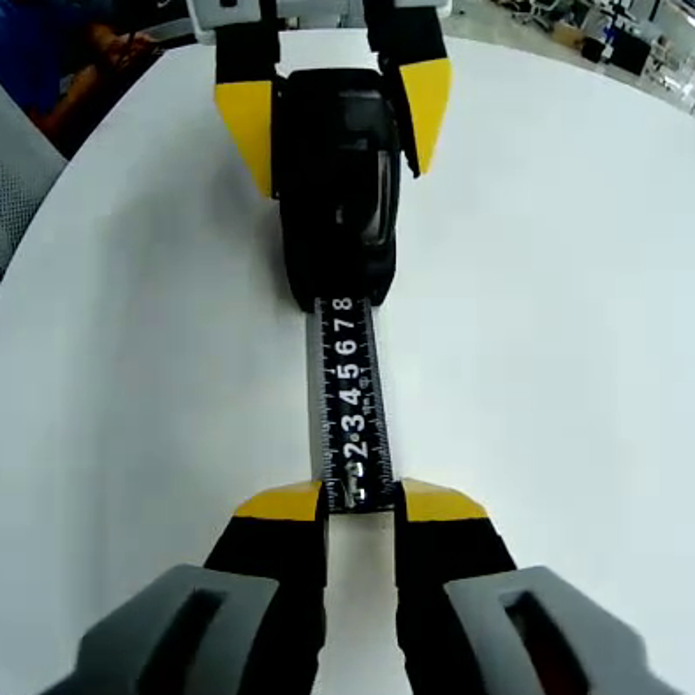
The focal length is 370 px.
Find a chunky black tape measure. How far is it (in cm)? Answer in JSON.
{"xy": [358, 474], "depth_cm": 11.5}
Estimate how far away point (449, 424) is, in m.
0.139
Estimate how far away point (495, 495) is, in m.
0.124
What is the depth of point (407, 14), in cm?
10.3
